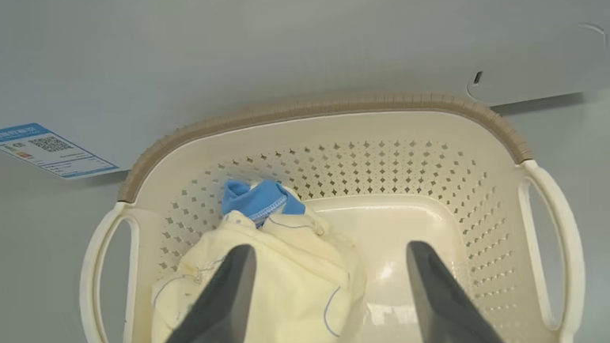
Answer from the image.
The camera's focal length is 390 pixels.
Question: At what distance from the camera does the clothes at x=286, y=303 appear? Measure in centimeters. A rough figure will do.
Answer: 25 centimeters

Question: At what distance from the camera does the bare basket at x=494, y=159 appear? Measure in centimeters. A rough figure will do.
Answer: 26 centimeters

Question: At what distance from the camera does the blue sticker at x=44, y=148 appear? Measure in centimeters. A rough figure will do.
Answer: 36 centimeters

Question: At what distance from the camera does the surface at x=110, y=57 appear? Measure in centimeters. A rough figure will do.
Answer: 26 centimeters

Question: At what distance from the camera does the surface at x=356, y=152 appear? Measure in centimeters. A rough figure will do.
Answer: 32 centimeters

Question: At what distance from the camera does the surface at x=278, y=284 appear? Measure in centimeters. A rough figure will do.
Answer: 25 centimeters

